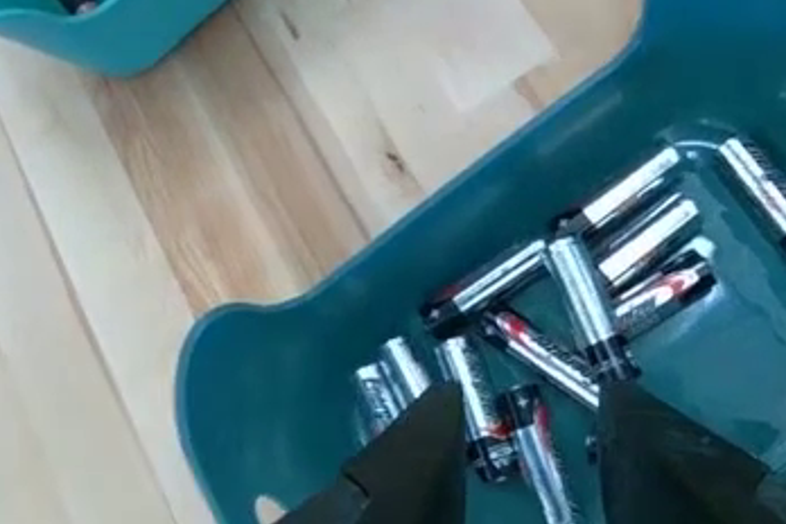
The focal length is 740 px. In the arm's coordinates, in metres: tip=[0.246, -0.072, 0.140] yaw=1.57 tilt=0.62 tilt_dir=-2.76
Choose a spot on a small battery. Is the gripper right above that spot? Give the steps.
Small battery: at (520, 405)
Going straight down, the gripper lands at: (603, 440)
Gap right in the image ≈ -0.025 m
Gap up in the image ≈ 0.011 m
Image right, in the arm's axes = (cos(yaw), sin(yaw)) = (cos(1.57), sin(1.57)) = (0.001, 1.000)
Image up, in the arm's axes = (-sin(yaw), cos(yaw)) = (-1.000, 0.001)
Move = gap right × image right + gap up × image up = -0.025 × (0.001, 1.000) + 0.011 × (-1.000, 0.001) = (-0.011, -0.025) m
Goal = tip + move = (0.246, -0.072) + (-0.011, -0.025) = (0.235, -0.097) m
Length of the move = √((-0.011)² + (-0.025)²) = 0.027 m
Lined up (within 0.02 m)? 0.027 ≥ 0.02, so no
